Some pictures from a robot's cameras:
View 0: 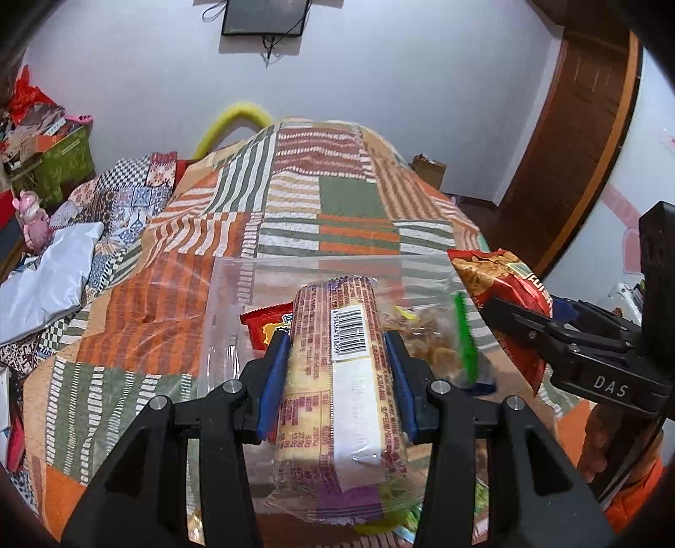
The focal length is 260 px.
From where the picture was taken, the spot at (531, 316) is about 11.1 cm away.
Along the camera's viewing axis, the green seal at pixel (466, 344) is 14.7 cm out.
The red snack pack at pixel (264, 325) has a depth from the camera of 21.1 cm.
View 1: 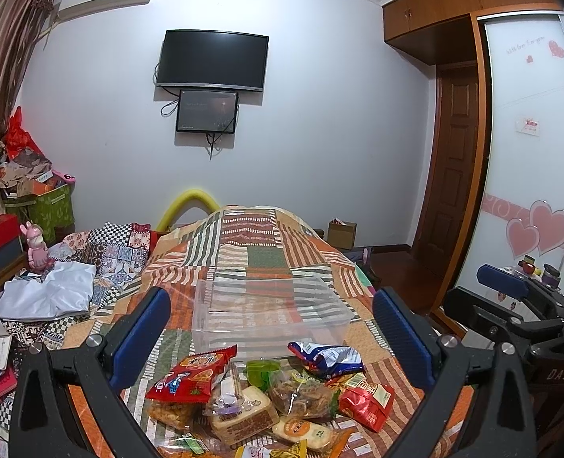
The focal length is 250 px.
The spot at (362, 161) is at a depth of 193.5 cm.
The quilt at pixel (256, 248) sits 72.9 cm from the camera.
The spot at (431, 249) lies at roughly 208.1 cm from the camera.
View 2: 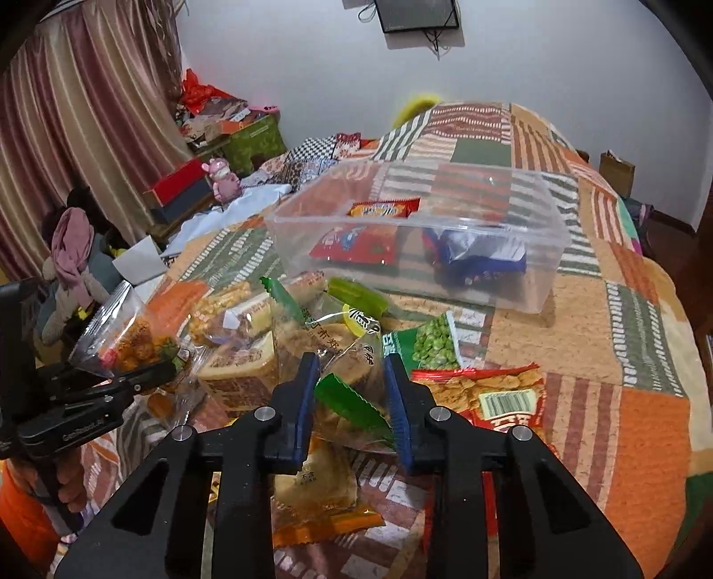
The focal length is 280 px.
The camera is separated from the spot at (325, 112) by 146.1 cm.
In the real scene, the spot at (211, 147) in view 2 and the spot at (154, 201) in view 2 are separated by 68.0 cm, point to point.
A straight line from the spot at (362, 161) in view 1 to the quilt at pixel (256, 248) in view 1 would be 155.9 cm long.
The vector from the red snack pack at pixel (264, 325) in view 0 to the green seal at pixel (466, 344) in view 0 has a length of 15.8 cm.
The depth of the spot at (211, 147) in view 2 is 135.7 cm.
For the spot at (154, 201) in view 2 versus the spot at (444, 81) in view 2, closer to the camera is the spot at (154, 201) in view 2.
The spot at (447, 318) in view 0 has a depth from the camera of 15.9 cm.
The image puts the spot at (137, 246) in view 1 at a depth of 96.7 cm.
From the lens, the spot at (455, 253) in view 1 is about 121.0 cm away.
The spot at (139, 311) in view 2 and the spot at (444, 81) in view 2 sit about 161.2 cm from each other.
